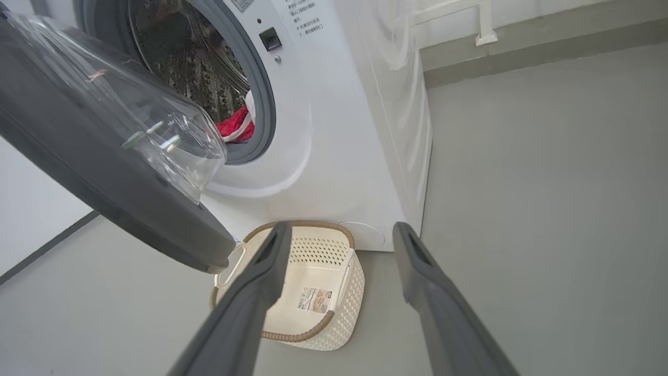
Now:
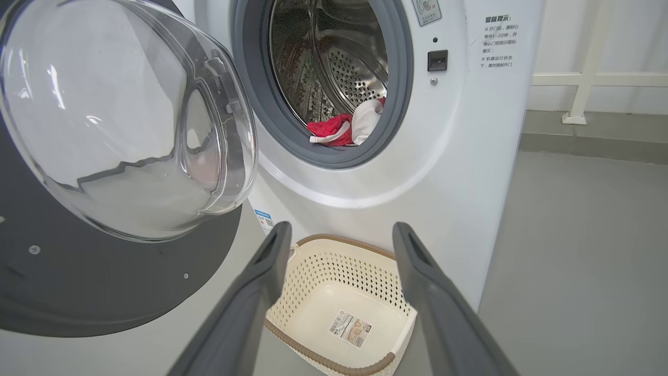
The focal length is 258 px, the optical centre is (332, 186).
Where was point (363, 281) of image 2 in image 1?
[312, 254]
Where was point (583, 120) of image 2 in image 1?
[494, 37]
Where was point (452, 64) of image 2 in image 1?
[283, 39]
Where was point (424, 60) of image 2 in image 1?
[260, 43]
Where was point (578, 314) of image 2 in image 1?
[504, 224]
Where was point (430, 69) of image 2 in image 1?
[268, 49]
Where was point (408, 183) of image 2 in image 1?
[306, 157]
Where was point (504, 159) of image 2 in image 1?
[361, 113]
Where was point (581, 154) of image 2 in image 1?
[499, 72]
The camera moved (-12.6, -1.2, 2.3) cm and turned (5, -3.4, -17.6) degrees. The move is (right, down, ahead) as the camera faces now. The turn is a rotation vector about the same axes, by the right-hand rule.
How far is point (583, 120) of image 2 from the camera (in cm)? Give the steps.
Match in image 1: (494, 37)
Lens distortion: too large to triangulate
Estimated depth ≈ 85.2 cm
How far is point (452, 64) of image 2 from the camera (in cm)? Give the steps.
Match in image 1: (283, 39)
Lens distortion: small
With the camera's turn undone = (283, 39) rotated by (-5, 3.4, 17.6) degrees = (341, 63)
Parallax in x = 341 - 452 = -111 px
Pixels from centre = 341 - 332 = 9 px
Depth = (focal length × move right - pixels from centre × move ahead) / parallax = (258 × (-12.6) - 9 × 2.3) / (-111) = (-3250.8 - 20.7) / (-111) = -3271.5 / (-111) = 29.5 cm
